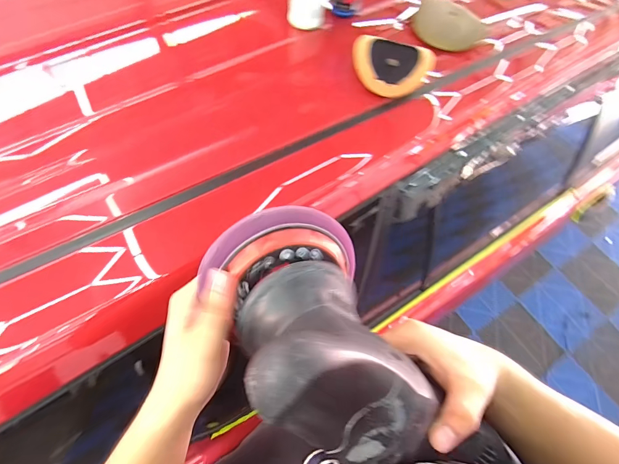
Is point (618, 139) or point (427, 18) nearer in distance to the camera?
point (427, 18)

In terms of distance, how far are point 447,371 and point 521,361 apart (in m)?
2.338

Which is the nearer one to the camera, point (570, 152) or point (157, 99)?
point (157, 99)

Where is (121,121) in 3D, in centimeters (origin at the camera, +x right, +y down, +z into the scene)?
(-29.4, -17.3, 54.9)

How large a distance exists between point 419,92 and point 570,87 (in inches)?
25.38

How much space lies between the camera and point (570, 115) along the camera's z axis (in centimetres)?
101.8

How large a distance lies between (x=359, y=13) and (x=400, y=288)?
2.064 feet

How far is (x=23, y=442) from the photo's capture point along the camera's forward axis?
3.348 feet

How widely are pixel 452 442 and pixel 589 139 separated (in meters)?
1.160

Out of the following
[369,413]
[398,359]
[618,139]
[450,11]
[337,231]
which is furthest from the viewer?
[618,139]

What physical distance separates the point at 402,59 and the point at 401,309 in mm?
622

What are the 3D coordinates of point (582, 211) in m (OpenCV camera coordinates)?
(1.020, -0.076, 1.307)

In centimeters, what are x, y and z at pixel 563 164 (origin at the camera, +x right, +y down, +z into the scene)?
(78.6, -20.9, 108.4)

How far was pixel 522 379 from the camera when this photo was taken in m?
0.304

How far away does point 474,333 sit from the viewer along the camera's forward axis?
223.2 cm

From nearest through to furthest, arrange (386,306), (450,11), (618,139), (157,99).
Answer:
(157,99), (450,11), (386,306), (618,139)

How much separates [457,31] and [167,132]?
23.06 inches

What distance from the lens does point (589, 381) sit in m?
1.986

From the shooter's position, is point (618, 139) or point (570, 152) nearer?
point (570, 152)

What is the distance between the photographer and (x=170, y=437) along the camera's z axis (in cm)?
27.7

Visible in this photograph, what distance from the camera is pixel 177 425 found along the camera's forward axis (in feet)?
0.914

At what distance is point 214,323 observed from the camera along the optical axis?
0.266 meters

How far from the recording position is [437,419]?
0.794 ft
